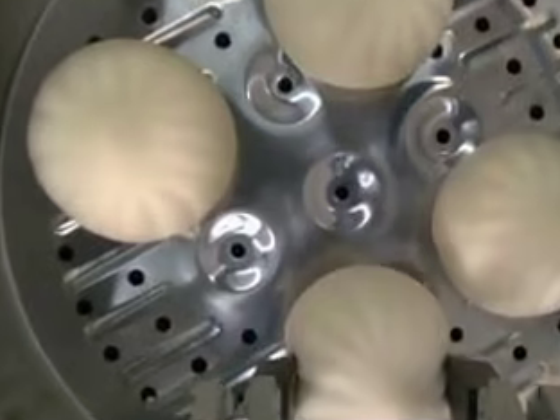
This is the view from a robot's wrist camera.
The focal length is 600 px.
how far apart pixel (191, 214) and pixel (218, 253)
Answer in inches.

1.2 in

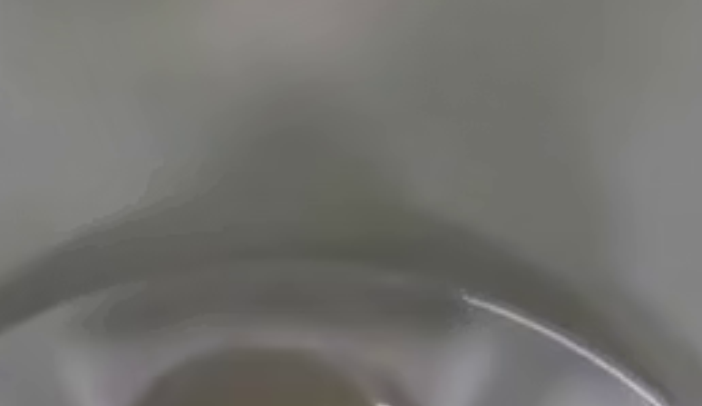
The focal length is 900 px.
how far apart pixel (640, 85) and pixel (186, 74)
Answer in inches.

5.1 in

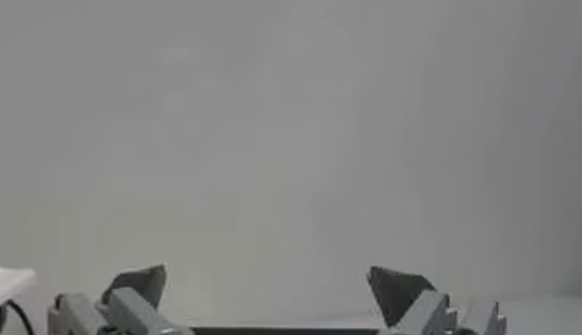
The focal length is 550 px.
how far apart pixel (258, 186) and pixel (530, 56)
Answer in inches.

12.2 in

